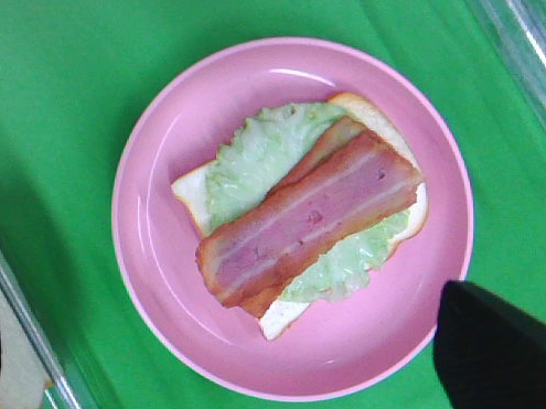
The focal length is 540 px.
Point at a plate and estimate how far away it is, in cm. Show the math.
Pixel: (350, 342)
Opposite edges: (206, 376), (375, 59)
Size in the image = sqrt((375 - 206)^2 + (376 - 59)^2) = 359 px
Real size ≈ 20.6 cm
Distance = focal length * real size / size in the image = 540 * 20.6 / 359 = 31.0 cm
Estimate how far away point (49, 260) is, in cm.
34.1
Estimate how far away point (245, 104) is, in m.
0.340
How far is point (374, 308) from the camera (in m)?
0.339
